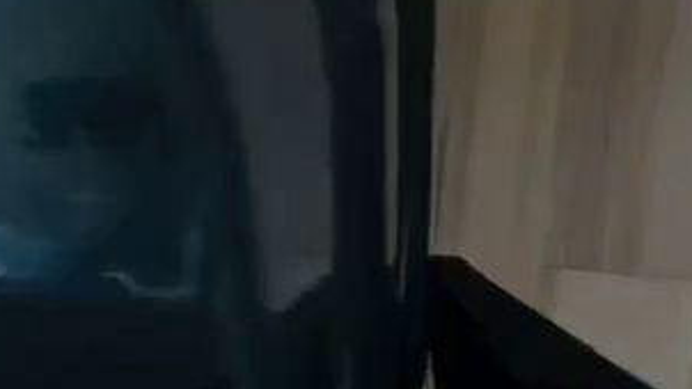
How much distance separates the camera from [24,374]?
17.9 cm

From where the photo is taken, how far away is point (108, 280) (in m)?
0.174

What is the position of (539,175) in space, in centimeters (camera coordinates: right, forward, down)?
(4.8, 18.4, -0.5)

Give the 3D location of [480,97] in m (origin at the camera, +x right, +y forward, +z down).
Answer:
(0.032, 0.179, -0.024)

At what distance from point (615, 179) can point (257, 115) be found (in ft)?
0.288

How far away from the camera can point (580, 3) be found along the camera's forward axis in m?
0.167

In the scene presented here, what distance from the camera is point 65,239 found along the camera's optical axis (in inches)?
6.72

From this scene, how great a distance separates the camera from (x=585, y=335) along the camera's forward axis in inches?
7.83

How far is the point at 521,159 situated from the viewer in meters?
0.183

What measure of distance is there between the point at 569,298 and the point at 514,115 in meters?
0.052

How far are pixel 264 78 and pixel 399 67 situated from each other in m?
0.032

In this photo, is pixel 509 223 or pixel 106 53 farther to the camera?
pixel 509 223

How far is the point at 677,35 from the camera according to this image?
0.166m

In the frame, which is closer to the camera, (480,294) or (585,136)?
(480,294)

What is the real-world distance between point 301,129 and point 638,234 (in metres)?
0.088

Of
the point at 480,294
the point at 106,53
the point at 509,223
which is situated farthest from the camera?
the point at 509,223

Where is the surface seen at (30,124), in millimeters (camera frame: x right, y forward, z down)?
(-69, 161, -15)

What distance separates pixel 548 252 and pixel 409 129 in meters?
0.049

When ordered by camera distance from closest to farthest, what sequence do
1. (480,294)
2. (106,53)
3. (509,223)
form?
(480,294), (106,53), (509,223)

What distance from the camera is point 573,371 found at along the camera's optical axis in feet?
0.233

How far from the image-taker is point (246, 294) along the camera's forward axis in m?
0.176

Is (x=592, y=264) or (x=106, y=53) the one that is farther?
(x=592, y=264)
